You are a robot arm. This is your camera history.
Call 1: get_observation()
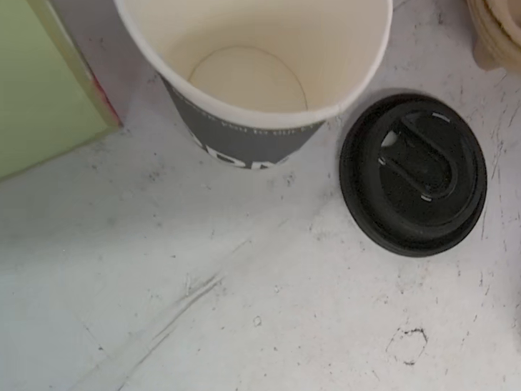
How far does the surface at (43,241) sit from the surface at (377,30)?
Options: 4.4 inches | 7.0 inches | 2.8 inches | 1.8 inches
7.0 inches
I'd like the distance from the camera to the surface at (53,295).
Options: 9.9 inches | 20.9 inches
9.9 inches
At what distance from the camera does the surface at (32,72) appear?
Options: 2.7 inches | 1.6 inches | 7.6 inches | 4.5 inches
7.6 inches
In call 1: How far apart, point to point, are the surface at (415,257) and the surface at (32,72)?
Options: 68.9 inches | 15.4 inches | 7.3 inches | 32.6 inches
7.3 inches
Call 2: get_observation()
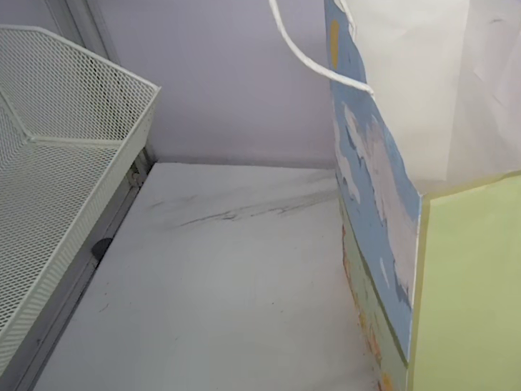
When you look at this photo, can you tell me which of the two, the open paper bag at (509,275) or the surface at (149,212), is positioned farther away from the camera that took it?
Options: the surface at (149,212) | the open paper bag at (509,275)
the surface at (149,212)
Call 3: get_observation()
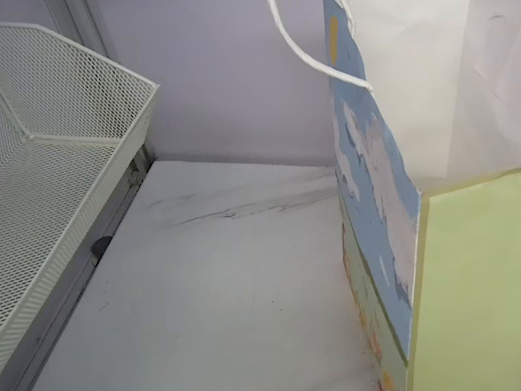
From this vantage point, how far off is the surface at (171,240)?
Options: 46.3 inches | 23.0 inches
23.0 inches
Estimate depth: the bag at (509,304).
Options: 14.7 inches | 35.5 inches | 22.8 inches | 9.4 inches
9.4 inches
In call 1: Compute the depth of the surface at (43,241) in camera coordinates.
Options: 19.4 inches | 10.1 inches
10.1 inches
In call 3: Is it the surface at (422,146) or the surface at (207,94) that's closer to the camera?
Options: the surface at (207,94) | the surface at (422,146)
the surface at (422,146)
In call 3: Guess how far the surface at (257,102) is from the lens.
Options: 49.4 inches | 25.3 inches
25.3 inches
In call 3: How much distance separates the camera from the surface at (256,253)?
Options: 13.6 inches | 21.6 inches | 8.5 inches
21.6 inches
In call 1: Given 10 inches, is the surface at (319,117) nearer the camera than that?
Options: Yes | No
Yes
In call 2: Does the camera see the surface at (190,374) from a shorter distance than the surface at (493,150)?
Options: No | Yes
No
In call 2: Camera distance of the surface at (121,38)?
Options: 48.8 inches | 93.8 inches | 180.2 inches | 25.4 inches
25.4 inches
